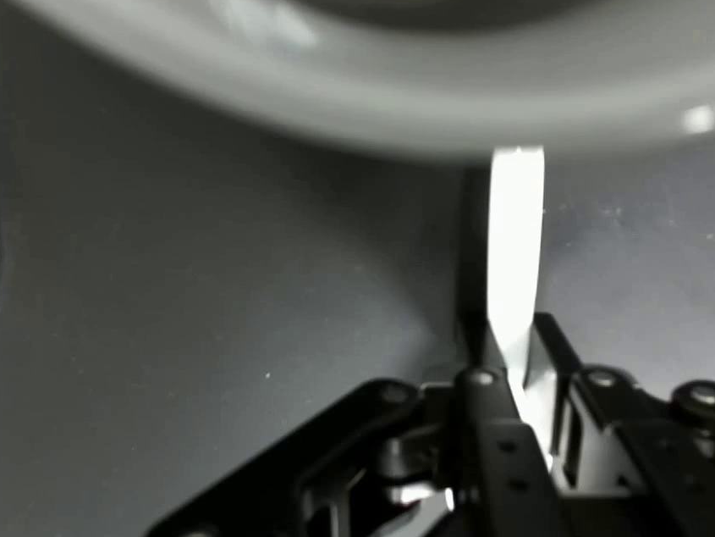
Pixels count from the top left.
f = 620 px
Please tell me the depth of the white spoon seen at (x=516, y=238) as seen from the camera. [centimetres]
15.8 centimetres

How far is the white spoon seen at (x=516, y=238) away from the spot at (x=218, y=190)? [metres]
0.078 metres

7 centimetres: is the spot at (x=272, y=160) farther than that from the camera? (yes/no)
yes

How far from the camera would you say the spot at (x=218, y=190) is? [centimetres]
16.5 centimetres

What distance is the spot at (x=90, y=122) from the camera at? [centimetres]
16.0 centimetres

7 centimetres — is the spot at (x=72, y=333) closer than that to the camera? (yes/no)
no

